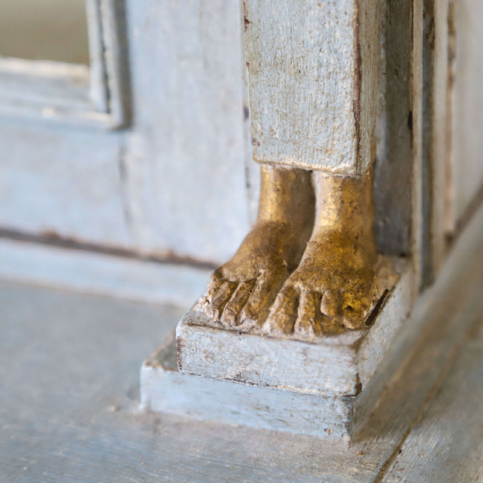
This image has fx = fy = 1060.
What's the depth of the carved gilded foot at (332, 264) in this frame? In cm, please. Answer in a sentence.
I'd estimate 33.7 cm.
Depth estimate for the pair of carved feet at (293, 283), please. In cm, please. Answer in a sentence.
It's roughly 33.2 cm from the lens.
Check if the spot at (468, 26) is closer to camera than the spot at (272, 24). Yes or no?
No.
